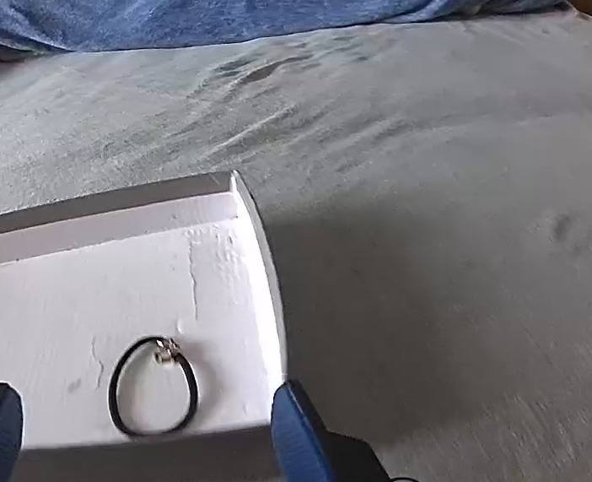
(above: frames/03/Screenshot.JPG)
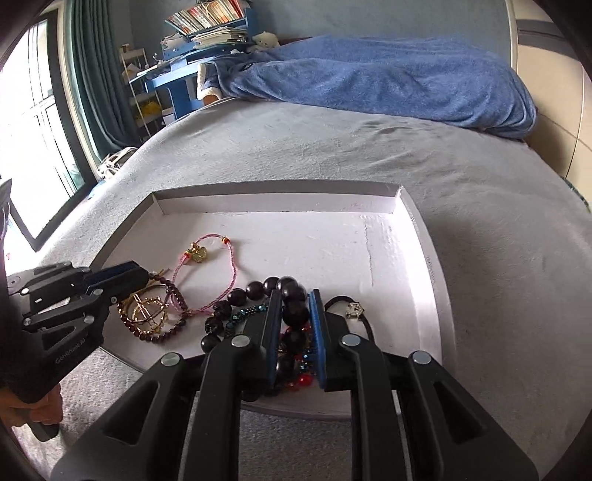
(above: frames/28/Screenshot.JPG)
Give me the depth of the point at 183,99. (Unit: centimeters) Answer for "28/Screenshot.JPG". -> About 142.3 centimeters
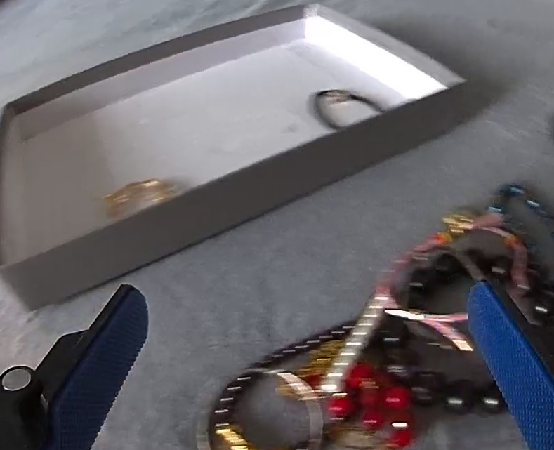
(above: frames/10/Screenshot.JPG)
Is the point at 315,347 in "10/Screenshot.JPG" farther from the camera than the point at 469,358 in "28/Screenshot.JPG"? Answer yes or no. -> Yes
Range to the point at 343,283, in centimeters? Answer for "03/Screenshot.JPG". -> About 28.7 centimeters
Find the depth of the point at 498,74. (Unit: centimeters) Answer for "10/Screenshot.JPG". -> About 32.2 centimeters
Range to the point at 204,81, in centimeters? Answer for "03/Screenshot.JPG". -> About 60.2 centimeters
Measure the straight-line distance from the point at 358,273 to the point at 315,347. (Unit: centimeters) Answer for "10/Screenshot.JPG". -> About 4.4 centimeters
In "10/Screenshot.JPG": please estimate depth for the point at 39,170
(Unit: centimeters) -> About 27.9 centimeters
